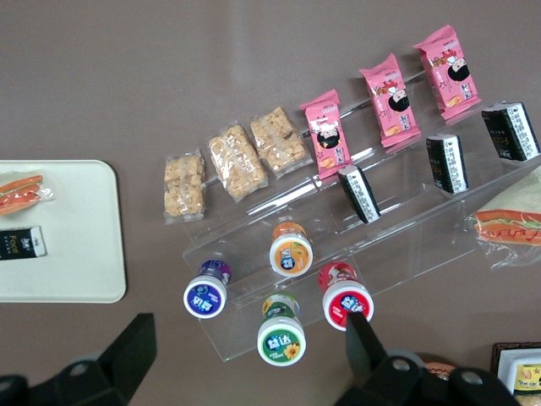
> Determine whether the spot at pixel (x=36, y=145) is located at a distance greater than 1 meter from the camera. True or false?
false
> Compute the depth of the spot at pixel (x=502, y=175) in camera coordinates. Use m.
0.415 meters
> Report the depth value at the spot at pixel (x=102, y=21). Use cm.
52.2 centimeters
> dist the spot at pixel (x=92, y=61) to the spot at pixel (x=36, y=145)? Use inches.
7.0 inches
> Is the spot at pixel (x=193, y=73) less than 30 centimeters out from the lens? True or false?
false
